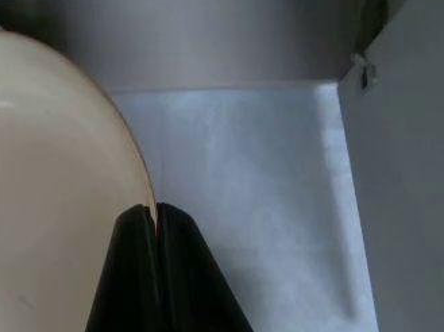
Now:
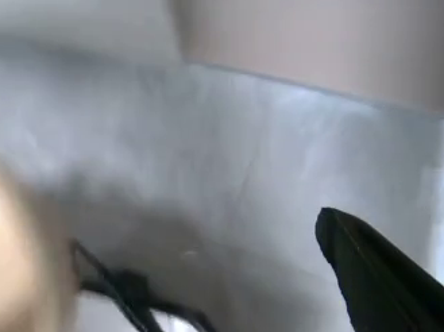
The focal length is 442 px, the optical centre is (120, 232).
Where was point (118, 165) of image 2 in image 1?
hidden
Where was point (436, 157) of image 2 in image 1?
[318, 119]
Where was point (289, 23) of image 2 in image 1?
[150, 42]
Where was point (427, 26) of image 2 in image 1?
[260, 15]
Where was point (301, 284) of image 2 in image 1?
[237, 261]
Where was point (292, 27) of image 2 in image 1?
[153, 44]
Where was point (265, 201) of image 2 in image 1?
[186, 197]
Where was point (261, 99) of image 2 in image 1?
[157, 109]
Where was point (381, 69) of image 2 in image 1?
[235, 59]
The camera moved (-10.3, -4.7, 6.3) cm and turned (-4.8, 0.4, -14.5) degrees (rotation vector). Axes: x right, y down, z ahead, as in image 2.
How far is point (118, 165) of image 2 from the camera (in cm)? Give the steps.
In image 1: hidden, so can't triangulate
Depth: about 77.2 cm
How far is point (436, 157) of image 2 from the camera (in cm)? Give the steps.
In image 1: (318, 119)
Lens distortion: small
Corrected for the turn = (318, 119) rotated by (4.8, -0.4, 14.5) degrees = (345, 134)
Shift in x = 345 - 436 = -91 px
Pixels from centre = 345 - 120 = 225 px
Depth = (focal length * move right - pixels from centre * move ahead) / shift = (442 * (-10.3) - 225 * 6.3) / (-91) = (-4552.6 - 1417.5) / (-91) = -5970.1 / (-91) = 65.6 cm
